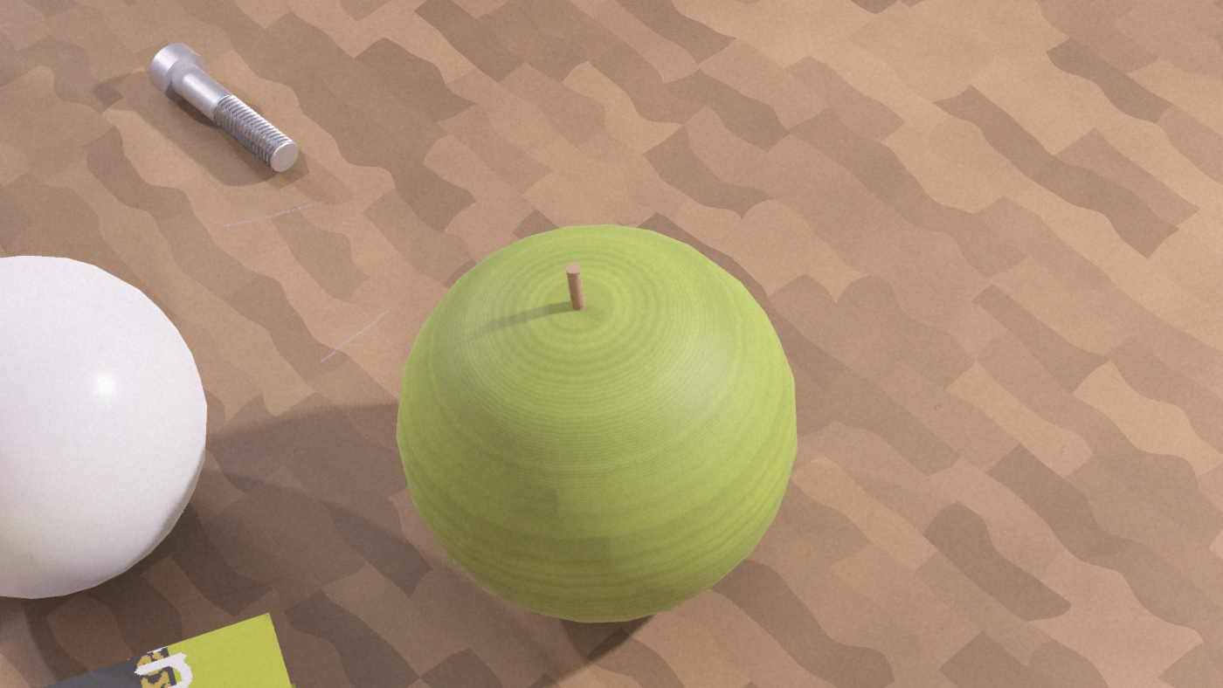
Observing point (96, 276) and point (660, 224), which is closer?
point (96, 276)

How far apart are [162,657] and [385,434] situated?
81 millimetres

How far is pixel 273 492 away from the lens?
0.521m

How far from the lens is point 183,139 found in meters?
0.588

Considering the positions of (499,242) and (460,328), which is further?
(499,242)

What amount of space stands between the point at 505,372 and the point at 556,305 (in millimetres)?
16

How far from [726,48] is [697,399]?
16.3 centimetres

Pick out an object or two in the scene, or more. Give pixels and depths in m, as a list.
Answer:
- bolt (219,105): 0.581 m

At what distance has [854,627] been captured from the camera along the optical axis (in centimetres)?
48.8

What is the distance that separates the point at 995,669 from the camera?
1.573ft

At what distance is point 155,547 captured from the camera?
1.691 ft

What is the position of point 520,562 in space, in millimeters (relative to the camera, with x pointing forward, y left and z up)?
(455, 16, -39)

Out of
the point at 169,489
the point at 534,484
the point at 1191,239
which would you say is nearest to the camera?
the point at 534,484

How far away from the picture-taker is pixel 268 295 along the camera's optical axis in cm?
55.5

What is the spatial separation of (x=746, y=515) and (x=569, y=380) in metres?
0.043

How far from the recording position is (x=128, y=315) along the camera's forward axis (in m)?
0.481

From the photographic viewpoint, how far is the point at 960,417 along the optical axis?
517 mm

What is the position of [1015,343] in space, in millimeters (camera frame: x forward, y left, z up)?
(528, -84, 0)
